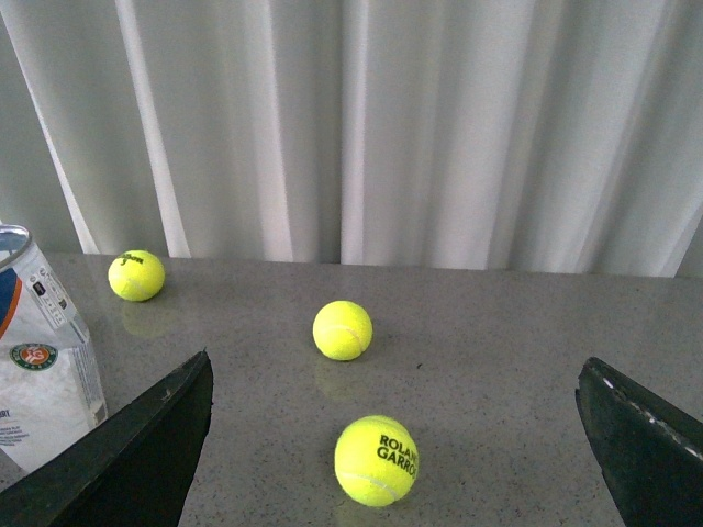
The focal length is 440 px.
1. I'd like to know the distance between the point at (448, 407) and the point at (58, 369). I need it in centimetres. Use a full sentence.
From the point at (448, 407) to the point at (58, 369) it is 35.2cm.
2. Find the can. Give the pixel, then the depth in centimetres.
(44, 368), 30.7cm
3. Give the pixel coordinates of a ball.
(375, 459)
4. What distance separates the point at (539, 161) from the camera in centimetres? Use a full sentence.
The point at (539, 161) is at a depth of 66.4cm.
